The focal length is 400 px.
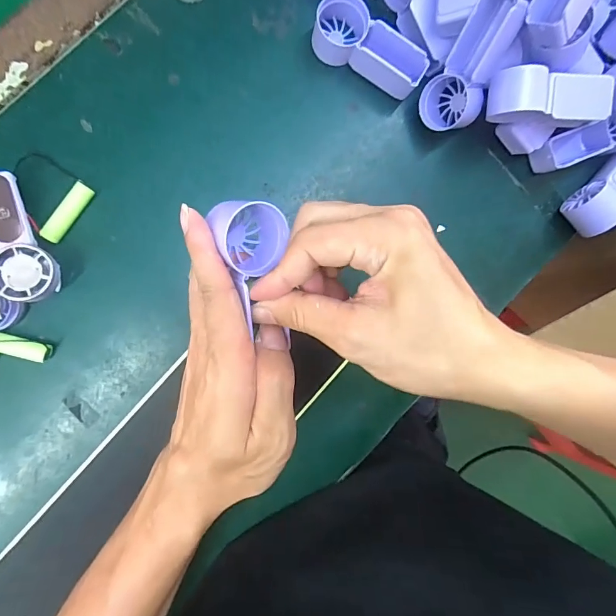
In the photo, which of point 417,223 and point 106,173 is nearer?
point 417,223

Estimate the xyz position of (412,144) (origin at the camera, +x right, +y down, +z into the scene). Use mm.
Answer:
(90, -141, 343)

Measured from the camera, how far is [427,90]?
0.319 meters

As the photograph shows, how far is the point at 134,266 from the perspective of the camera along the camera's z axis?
12.63 inches

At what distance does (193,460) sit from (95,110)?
27.2 cm

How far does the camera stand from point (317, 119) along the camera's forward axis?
0.328 meters

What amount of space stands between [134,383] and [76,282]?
3.65 inches

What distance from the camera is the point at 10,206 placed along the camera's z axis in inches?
10.90

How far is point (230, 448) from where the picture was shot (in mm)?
211

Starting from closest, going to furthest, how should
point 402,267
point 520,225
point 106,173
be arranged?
1. point 402,267
2. point 106,173
3. point 520,225

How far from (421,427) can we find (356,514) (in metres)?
0.216

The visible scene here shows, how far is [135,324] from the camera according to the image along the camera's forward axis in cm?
32.5

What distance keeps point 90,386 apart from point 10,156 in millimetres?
187

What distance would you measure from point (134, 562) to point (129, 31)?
1.224 ft

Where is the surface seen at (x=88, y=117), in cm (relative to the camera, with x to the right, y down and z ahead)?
(-17.2, -14.9, 30.4)

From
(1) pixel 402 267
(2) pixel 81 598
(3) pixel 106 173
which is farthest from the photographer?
(3) pixel 106 173

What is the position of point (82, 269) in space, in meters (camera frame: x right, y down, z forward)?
(-0.179, -0.031, 0.314)

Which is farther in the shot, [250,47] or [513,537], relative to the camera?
[250,47]

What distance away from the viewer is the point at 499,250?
0.360m

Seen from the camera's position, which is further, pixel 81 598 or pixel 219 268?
pixel 81 598

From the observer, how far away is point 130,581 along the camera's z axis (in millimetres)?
239

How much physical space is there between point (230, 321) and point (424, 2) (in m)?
0.291

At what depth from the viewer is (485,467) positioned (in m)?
0.551
